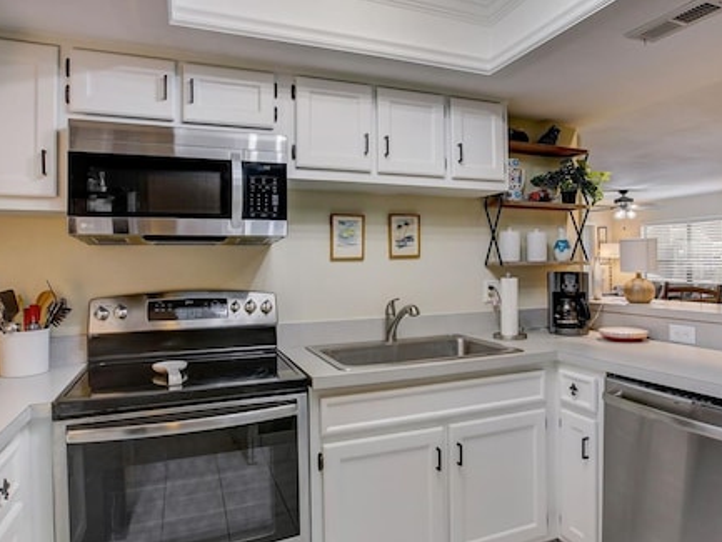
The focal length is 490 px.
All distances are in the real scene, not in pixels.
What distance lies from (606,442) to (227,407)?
1434 mm

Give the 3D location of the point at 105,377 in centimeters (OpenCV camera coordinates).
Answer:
(-91, 38, 180)

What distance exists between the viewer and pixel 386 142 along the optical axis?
2194mm

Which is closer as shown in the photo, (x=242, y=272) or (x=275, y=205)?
(x=275, y=205)

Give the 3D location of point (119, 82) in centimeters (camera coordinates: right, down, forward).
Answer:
(-89, -70, 184)

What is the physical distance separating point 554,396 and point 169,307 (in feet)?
5.61

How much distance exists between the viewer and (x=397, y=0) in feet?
6.49

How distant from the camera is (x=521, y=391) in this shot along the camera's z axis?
2.09 metres

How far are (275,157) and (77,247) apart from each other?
0.92 meters

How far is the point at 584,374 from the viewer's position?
2013 mm

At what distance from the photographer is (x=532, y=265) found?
2844 mm

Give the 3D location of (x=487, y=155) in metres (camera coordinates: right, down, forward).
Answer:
(0.63, -0.57, 2.41)

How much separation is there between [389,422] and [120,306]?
1.19 metres

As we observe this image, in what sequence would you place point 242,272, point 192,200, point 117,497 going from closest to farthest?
point 117,497, point 192,200, point 242,272

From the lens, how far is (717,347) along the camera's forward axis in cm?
207

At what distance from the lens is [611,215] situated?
9.92 metres

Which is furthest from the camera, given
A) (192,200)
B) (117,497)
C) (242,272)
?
(242,272)

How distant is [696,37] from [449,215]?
4.32ft

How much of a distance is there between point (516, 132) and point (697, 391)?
160cm

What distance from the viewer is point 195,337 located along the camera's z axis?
213 cm

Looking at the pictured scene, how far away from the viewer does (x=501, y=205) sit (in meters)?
2.56

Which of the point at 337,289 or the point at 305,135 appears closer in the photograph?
the point at 305,135
